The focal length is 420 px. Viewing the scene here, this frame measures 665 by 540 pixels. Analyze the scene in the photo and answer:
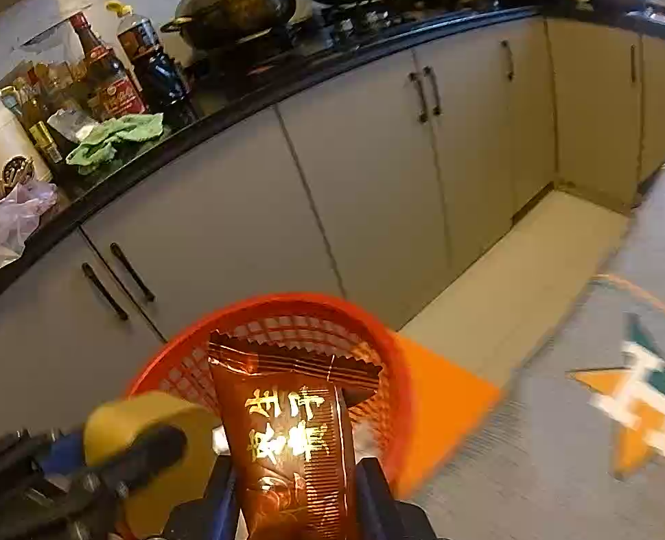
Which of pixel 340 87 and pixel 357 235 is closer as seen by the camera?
pixel 340 87

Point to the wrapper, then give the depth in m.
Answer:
(294, 454), 0.096 m

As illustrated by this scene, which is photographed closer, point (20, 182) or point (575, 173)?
point (20, 182)

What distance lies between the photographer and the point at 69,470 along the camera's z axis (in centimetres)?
14.9

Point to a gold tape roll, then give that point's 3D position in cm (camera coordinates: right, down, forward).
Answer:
(116,423), at (-9.5, 6.4, 15.7)

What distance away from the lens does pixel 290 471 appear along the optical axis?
9.3cm

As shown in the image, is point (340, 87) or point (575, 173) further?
point (575, 173)

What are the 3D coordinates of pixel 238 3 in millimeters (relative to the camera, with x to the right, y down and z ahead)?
(-184, -606, 785)

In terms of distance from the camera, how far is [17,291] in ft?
1.70

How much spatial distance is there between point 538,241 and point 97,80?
54.55 inches

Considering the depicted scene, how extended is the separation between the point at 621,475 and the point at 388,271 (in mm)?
925

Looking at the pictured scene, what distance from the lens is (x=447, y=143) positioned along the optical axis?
3.439 ft

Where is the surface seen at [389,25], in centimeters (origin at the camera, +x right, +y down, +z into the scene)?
(15.3, -62.5, 92.6)

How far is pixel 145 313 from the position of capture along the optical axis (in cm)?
68.4

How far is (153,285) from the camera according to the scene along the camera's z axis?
0.68 m

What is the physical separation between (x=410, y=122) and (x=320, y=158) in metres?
0.27

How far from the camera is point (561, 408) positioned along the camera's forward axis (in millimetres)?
188

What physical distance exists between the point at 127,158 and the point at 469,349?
94.9cm

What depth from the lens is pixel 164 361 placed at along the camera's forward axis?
295mm
